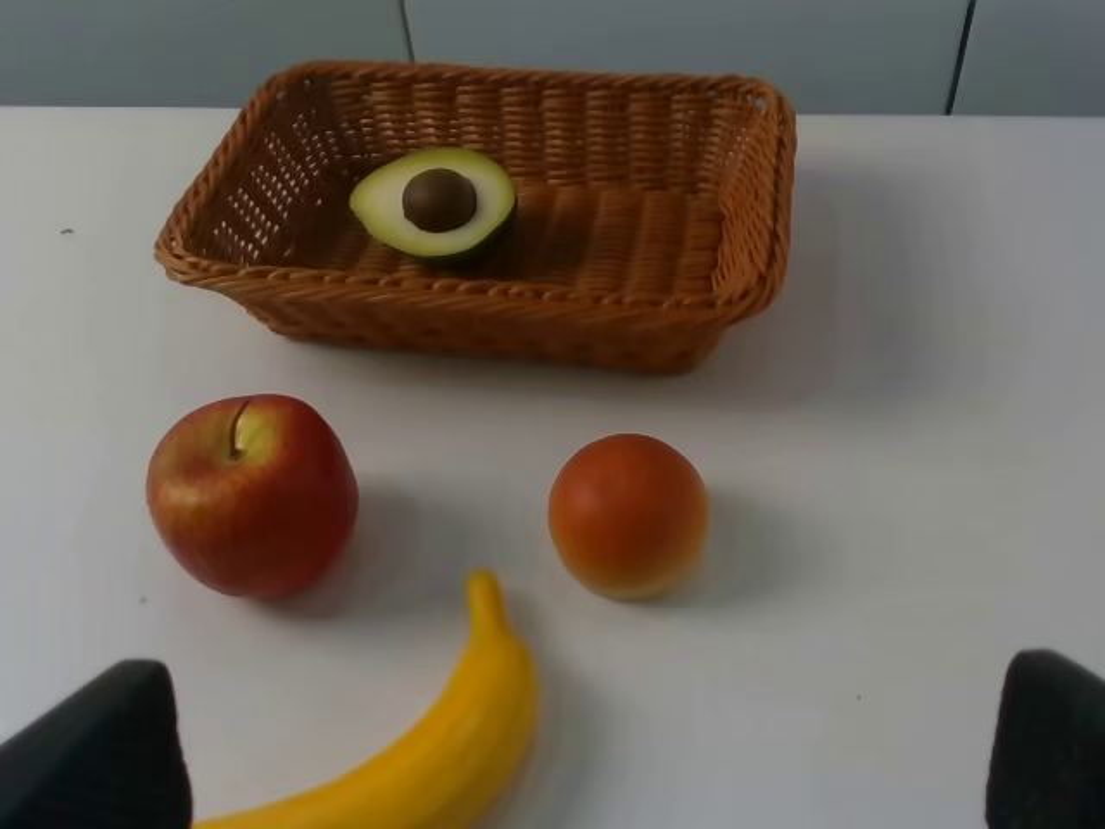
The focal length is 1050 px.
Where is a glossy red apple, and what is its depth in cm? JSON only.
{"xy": [254, 496], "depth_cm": 39.4}
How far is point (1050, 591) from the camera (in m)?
0.428
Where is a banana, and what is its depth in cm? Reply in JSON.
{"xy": [423, 741], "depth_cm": 35.9}
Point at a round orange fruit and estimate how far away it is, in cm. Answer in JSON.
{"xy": [631, 513], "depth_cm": 40.3}
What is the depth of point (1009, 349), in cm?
52.1
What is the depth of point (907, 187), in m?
0.613
